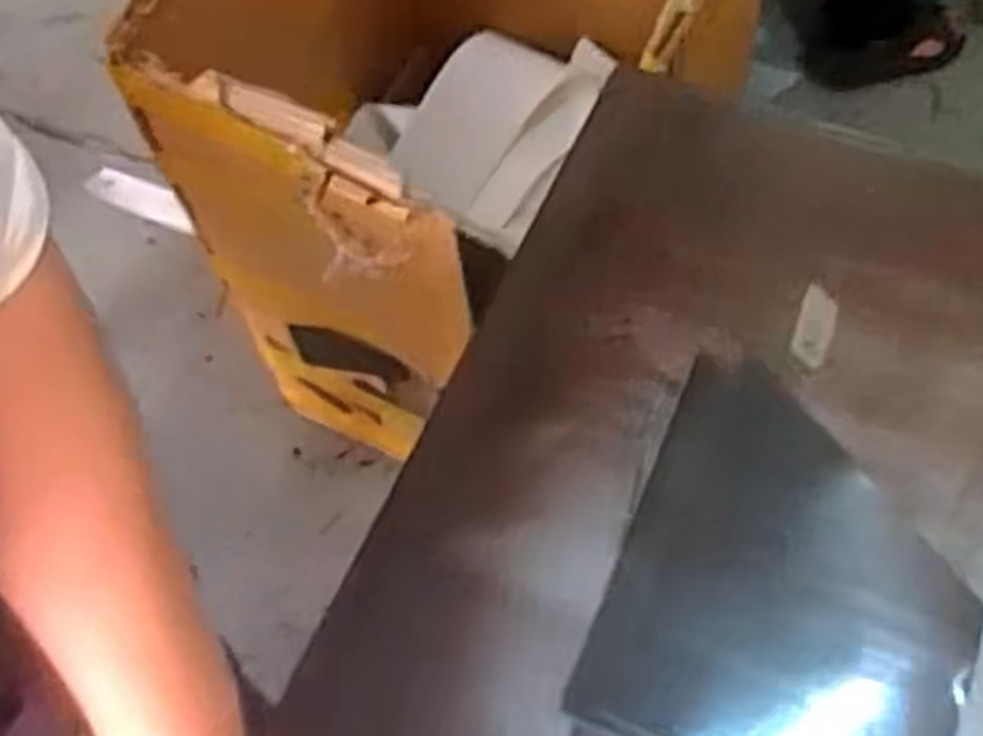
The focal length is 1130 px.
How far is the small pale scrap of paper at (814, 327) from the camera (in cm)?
61.9
